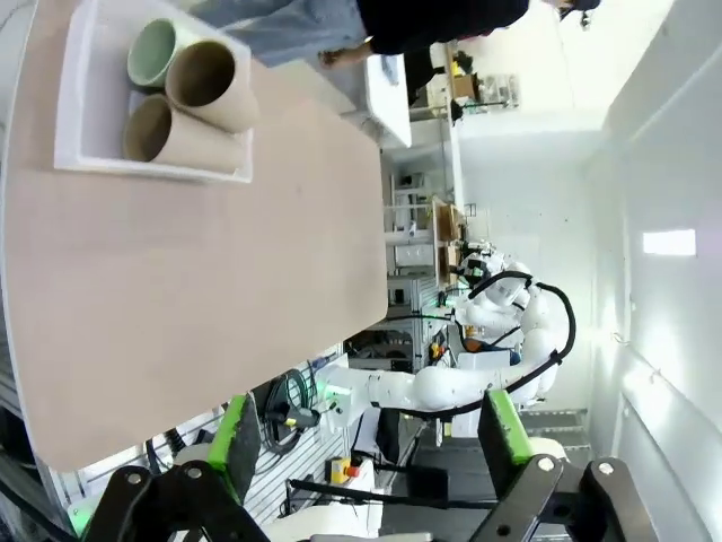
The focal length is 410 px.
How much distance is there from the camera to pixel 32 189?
30.9cm

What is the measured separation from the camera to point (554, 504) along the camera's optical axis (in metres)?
0.092

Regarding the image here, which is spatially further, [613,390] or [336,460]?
[613,390]

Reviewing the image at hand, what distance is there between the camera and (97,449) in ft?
1.216

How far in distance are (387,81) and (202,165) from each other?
1323 mm

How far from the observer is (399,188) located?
524.5 centimetres

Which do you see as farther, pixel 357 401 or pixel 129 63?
pixel 357 401

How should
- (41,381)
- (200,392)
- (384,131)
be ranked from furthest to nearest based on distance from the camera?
(384,131) → (200,392) → (41,381)

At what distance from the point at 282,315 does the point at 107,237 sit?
1.314 feet

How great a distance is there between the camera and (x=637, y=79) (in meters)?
2.860

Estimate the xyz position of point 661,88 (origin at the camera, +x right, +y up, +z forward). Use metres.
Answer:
(2.452, 1.532, 2.434)

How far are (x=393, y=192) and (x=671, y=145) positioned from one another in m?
3.444

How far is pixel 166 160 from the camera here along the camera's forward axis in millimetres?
415

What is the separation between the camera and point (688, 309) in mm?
2446

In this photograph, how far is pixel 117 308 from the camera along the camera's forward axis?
421mm

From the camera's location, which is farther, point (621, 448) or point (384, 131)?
point (621, 448)

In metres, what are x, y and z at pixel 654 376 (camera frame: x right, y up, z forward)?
(2.700, -0.916, 3.000)

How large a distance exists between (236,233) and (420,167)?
184.25 inches

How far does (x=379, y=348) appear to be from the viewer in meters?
3.314

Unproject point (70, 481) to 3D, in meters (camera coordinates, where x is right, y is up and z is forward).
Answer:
(-0.421, -0.296, 0.432)

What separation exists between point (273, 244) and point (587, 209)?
518.6 cm

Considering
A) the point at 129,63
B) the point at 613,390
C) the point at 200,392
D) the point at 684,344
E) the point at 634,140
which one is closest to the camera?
the point at 129,63

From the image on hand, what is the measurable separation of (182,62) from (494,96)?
18.013 ft
